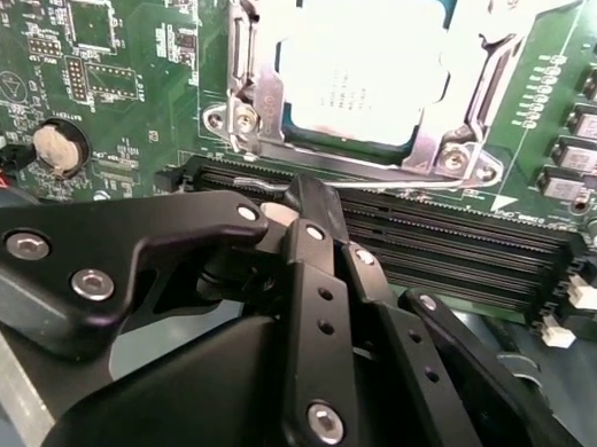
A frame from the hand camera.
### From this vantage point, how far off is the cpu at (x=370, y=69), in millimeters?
Relative to the camera, the cpu at (x=370, y=69) sits at a depth of 135 millimeters.

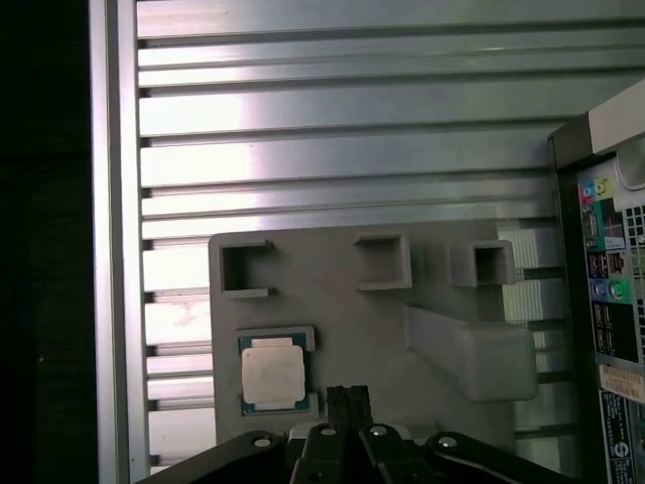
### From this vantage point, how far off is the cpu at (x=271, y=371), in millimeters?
Relative to the camera, the cpu at (x=271, y=371) sits at a depth of 276 millimeters.

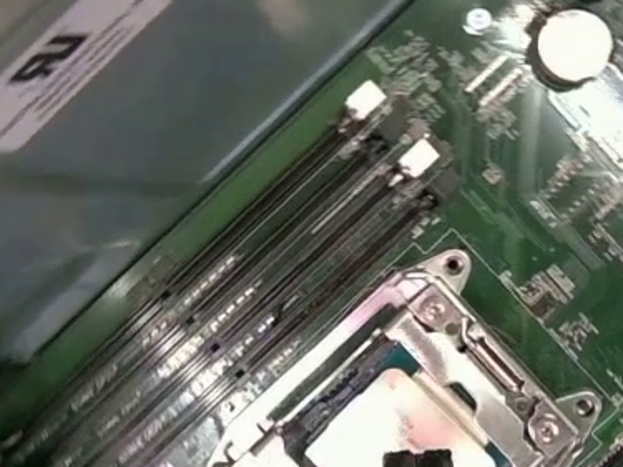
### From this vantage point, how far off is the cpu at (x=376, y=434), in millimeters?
Relative to the camera, the cpu at (x=376, y=434) sits at a depth of 184 millimeters.

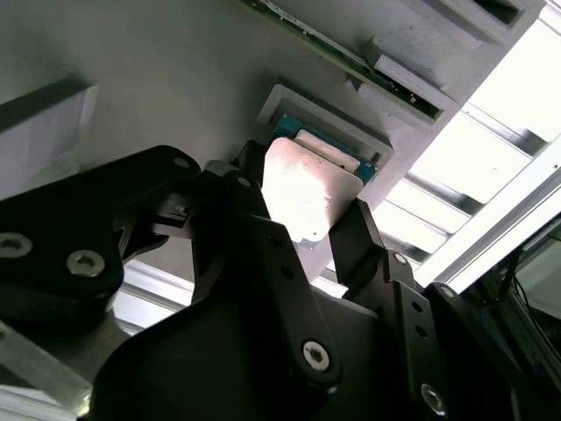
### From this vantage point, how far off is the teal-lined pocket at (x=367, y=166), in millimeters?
Relative to the camera, the teal-lined pocket at (x=367, y=166) sits at a depth of 145 millimeters.

